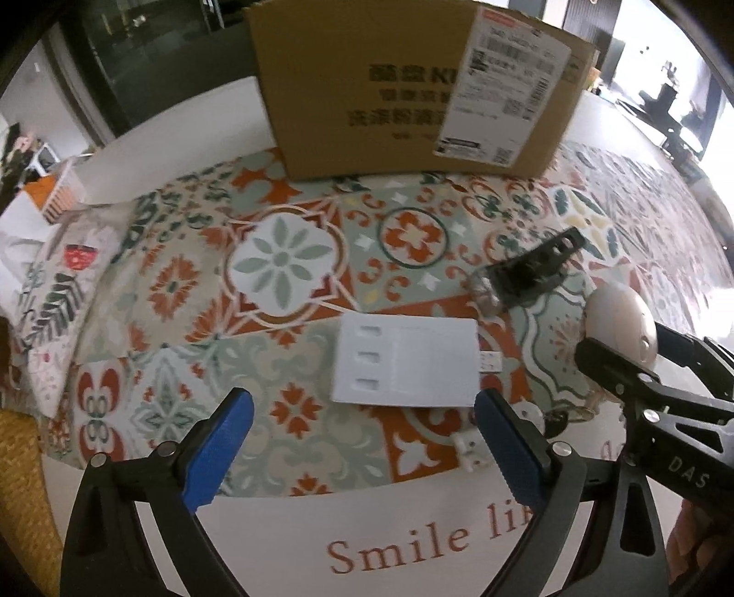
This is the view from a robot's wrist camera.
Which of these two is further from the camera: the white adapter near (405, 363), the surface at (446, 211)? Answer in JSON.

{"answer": "surface at (446, 211)"}

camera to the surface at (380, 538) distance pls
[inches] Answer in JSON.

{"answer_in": 4.7}

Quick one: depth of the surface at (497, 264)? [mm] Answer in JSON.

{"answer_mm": 154}

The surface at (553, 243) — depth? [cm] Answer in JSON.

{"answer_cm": 13.2}

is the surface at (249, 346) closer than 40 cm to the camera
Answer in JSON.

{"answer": true}

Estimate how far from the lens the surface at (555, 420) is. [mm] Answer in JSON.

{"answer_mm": 139}

